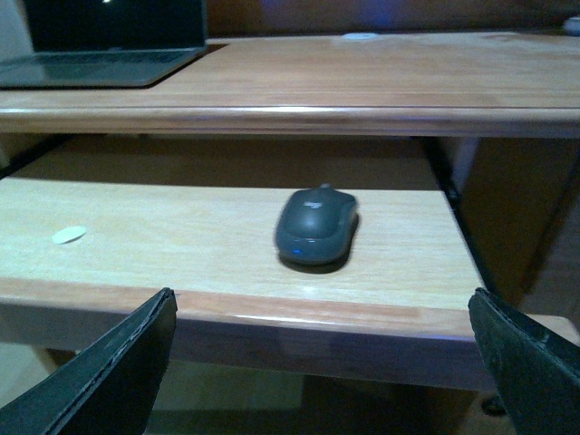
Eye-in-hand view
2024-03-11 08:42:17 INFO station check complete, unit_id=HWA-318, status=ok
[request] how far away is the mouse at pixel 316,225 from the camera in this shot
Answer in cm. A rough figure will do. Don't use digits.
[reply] twenty-six centimetres
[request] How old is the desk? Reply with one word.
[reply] Unknown
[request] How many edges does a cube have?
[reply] A cube has twelve edges.
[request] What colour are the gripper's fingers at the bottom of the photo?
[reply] Black
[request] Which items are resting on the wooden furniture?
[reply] There is a laptop, a computer mouse and two small pale discs.
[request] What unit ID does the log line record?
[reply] The log line records the unit ID HWA-318.
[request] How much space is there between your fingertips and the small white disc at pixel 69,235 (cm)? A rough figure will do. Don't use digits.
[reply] thirty centimetres
